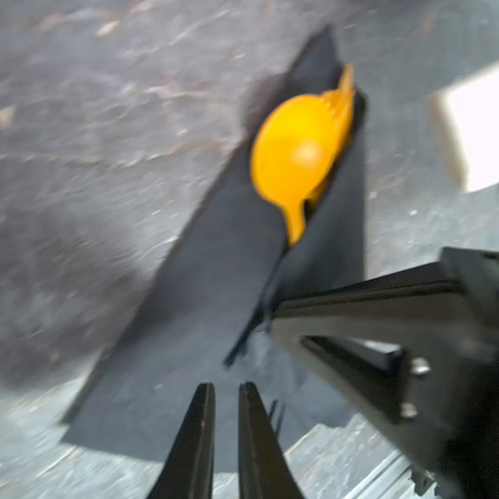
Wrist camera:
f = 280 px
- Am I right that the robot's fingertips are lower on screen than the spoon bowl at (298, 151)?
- Yes.
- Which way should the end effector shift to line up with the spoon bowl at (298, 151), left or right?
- From what I can see, right.
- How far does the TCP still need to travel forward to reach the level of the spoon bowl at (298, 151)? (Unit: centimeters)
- 6.3 centimeters forward.
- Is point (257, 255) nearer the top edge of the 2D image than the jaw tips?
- Yes.
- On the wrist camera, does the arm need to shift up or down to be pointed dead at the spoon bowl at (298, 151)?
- It's up.
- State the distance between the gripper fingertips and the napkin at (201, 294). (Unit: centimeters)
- It's 4.4 centimeters.
